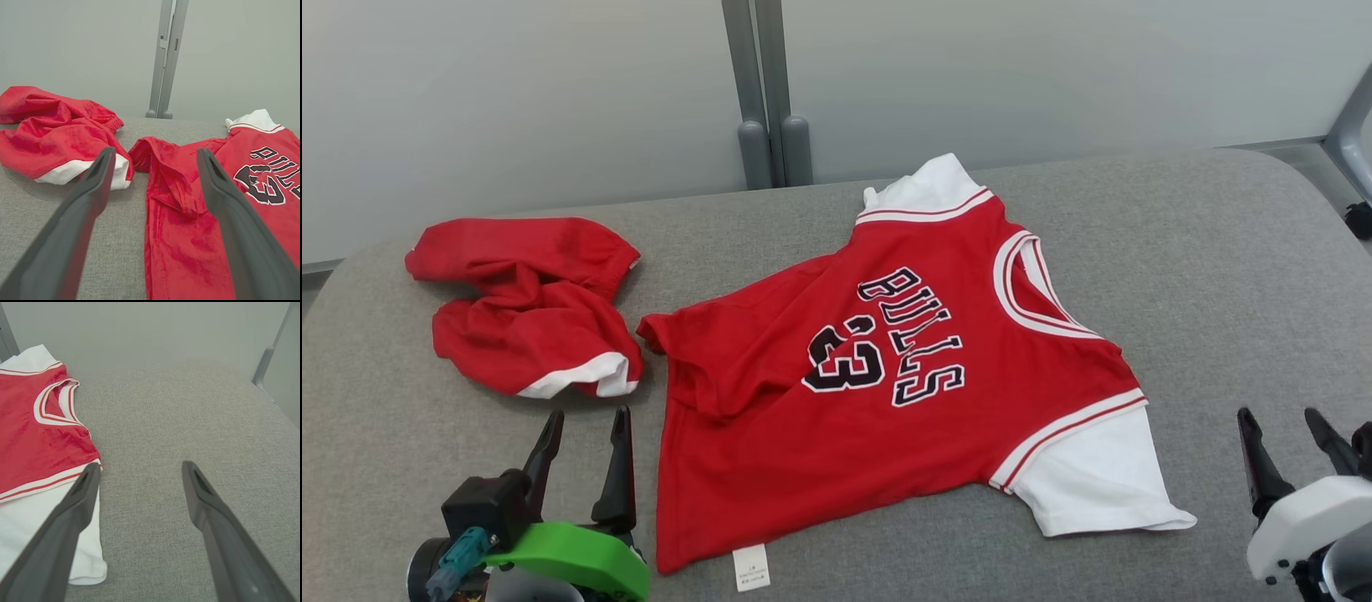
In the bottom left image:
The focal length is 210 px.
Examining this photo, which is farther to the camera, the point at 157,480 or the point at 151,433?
the point at 151,433

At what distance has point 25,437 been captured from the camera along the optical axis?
0.839 feet

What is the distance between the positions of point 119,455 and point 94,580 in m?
0.139

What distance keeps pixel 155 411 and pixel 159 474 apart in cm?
11.8

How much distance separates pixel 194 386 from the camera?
38.1 centimetres

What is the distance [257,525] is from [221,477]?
6.1cm

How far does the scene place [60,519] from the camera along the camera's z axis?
0.071 metres

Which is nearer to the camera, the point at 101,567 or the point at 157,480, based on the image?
the point at 101,567

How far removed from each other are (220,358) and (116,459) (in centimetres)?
77.5

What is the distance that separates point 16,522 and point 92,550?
7.6 cm

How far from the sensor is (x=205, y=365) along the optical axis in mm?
455

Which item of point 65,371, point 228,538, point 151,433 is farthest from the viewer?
point 65,371

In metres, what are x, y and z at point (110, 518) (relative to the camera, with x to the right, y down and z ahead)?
(-0.041, 0.068, 0.209)

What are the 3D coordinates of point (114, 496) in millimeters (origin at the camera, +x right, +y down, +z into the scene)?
(-39, 49, 223)

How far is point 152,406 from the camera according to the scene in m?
0.327

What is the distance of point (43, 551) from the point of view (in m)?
0.060

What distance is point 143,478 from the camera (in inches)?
9.47

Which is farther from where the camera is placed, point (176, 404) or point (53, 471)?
point (176, 404)

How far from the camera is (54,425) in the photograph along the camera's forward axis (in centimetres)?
25.4

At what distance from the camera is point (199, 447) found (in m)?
0.279

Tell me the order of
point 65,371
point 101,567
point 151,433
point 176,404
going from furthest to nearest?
1. point 65,371
2. point 176,404
3. point 151,433
4. point 101,567

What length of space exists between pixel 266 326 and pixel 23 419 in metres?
0.916

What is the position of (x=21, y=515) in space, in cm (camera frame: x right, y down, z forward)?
(-12.2, 6.1, 18.6)
